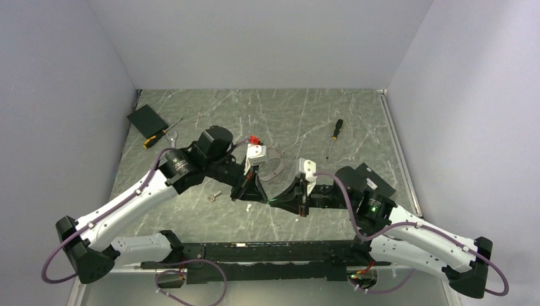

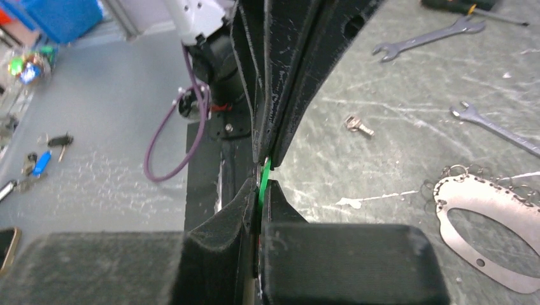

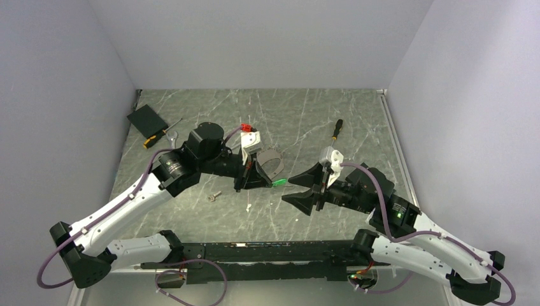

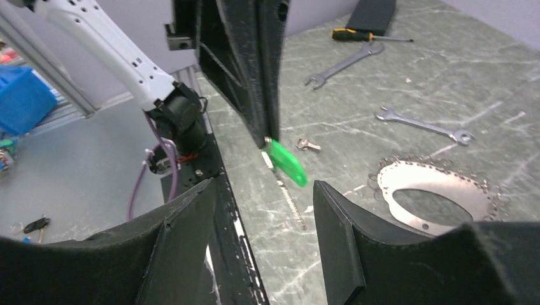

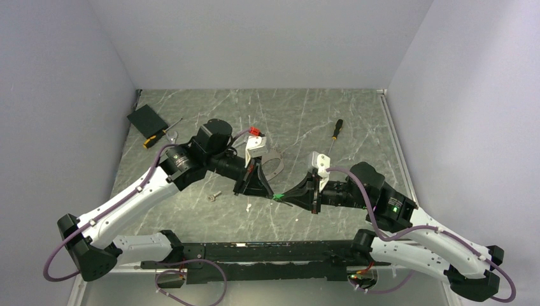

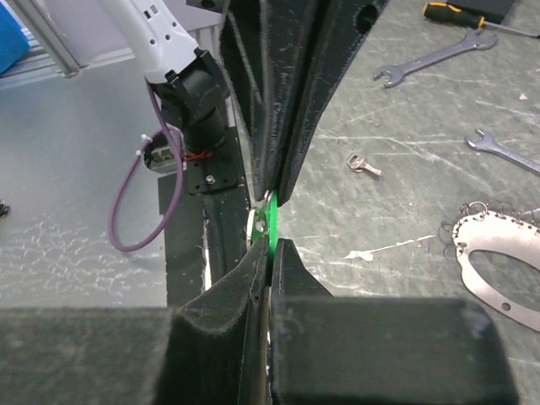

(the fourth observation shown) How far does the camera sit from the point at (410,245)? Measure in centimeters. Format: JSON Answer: {"result_cm": 4.3}
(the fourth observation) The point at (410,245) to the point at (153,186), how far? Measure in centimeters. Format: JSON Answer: {"result_cm": 57.0}
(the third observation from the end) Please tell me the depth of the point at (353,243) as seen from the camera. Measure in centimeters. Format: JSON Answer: {"result_cm": 7.4}
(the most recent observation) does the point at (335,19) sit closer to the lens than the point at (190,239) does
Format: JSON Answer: {"result": true}
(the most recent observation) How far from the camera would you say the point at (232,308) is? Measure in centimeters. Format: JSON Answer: {"result_cm": 7.8}
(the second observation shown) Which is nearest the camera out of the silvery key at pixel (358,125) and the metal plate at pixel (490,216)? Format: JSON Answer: {"result": "metal plate"}
